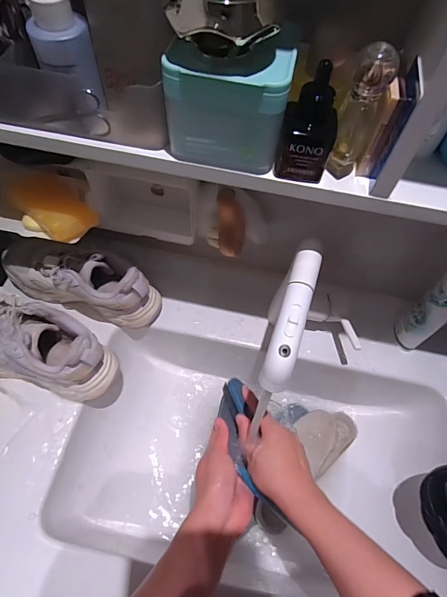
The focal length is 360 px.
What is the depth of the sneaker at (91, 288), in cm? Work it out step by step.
Edge pixels: (2, 254), (162, 306)
Physical span across the line of sight: about 25.1 cm
Apparent span = sqrt((162 - 2)^2 + (306 - 254)^2) = 168 px
Distance from the camera = focal length * physical span / apparent span = 360 * 25.1 / 168 = 53.8 cm
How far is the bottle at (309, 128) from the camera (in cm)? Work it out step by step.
Edge pixels: (324, 59), (298, 182)
Physical span across the line of sight: about 9.8 cm
Apparent span = sqrt((324 - 298)^2 + (182 - 59)^2) = 126 px
Distance from the camera = focal length * physical span / apparent span = 360 * 9.8 / 126 = 28.0 cm
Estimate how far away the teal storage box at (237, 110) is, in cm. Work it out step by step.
Edge pixels: (265, 40), (265, 174)
Physical span across the line of sight: about 10.6 cm
Apparent span = 174 - 40 = 134 px
Distance from the camera = focal length * physical span / apparent span = 360 * 10.6 / 134 = 28.5 cm
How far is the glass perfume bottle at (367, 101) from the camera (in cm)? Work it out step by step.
Edge pixels: (385, 41), (337, 179)
Physical span across the line of sight: about 11.2 cm
Apparent span = sqrt((385 - 337)^2 + (179 - 41)^2) = 146 px
Distance from the camera = focal length * physical span / apparent span = 360 * 11.2 / 146 = 27.6 cm
